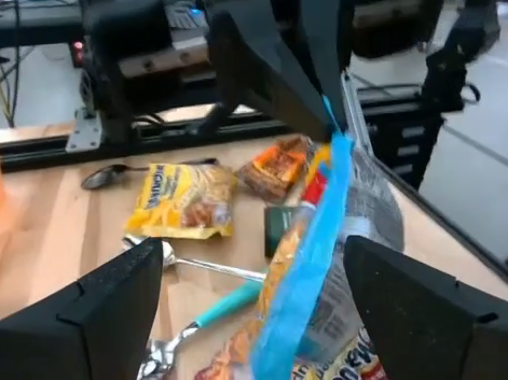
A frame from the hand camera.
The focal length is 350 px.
Query: Is the yellow snack bag at [184, 198] narrower than a width of 20 cm?
Options: No | Yes
Result: Yes
Query: Down or up in the picture: which way must the yellow snack bag at [184, 198] go to end up at the light blue handle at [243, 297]?
Options: up | down
Result: down
